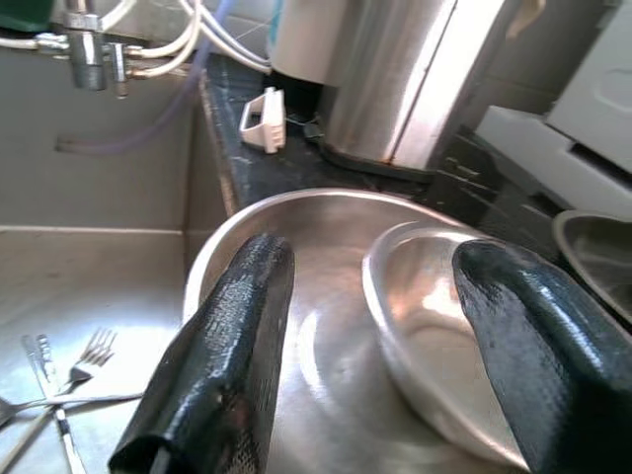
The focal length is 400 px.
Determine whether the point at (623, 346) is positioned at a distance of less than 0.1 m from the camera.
yes
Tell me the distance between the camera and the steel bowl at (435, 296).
roughly 0.199 m
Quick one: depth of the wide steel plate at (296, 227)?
roughly 0.208 m
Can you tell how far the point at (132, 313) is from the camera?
roughly 0.427 m
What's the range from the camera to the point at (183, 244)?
roughly 0.522 m
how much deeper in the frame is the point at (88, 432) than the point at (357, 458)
roughly 0.199 m
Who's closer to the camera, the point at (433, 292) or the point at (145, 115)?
the point at (433, 292)
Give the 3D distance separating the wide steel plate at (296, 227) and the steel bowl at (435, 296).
roughly 0.079 m
